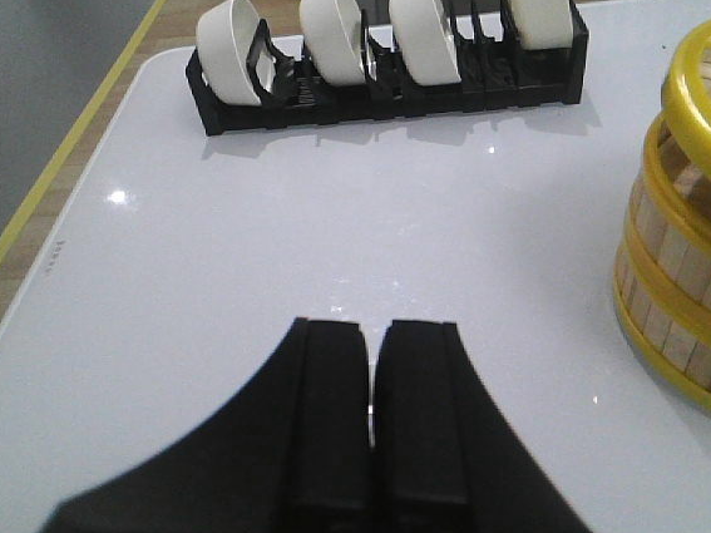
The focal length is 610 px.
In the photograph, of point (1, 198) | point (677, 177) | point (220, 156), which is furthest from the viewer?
point (1, 198)

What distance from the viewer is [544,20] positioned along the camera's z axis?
1.891 feet

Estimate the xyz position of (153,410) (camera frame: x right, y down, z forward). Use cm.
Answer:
(-14.0, 10.0, 44.2)

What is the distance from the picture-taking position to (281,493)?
71 millimetres

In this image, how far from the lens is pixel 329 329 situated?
112mm

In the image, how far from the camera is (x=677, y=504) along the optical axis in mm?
353

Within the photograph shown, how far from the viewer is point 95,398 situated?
456 mm

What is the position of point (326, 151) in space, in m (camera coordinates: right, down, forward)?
(-0.030, -0.119, 0.628)

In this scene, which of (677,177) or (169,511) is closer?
(169,511)

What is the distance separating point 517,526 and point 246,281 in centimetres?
45.7

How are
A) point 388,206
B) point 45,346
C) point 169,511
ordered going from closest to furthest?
1. point 169,511
2. point 45,346
3. point 388,206

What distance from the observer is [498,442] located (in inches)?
3.37

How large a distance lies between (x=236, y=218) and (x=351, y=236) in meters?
0.114

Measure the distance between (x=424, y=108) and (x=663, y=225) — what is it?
13.36 inches

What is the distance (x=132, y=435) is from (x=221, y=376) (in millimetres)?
68

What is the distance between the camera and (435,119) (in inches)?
25.26

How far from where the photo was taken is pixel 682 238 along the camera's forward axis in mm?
335

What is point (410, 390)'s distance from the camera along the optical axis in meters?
0.095

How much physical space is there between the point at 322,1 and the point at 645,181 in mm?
382

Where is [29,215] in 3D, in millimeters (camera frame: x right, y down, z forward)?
(-1017, -163, 1959)

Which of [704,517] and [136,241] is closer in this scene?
[704,517]

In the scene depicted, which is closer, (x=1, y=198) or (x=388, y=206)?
(x=388, y=206)

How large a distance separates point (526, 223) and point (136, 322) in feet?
1.083
